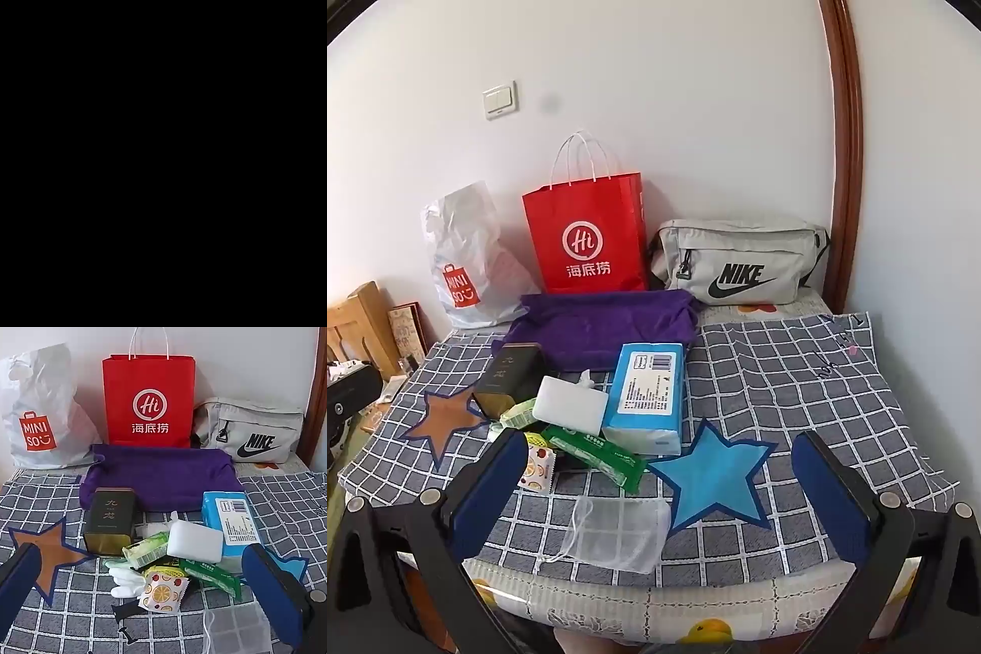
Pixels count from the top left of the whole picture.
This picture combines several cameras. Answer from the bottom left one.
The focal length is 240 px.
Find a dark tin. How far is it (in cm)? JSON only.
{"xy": [110, 520], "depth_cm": 39.6}
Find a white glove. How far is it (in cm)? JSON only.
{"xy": [125, 580], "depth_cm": 34.3}
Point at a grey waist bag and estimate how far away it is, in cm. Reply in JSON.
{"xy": [250, 428], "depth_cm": 61.2}
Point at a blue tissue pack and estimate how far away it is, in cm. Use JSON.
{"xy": [232, 521], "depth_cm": 39.6}
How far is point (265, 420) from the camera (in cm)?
61.1
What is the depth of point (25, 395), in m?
0.472
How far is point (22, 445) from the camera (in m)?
0.564
